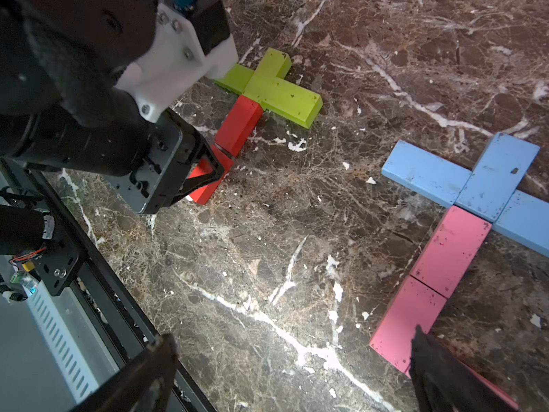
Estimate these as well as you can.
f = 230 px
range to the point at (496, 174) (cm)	16.3
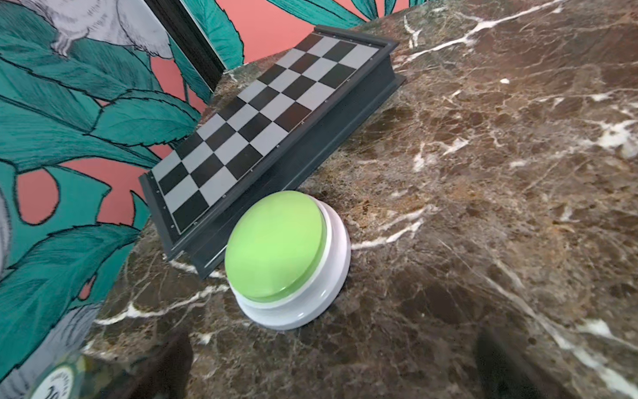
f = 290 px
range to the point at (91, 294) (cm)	31.5
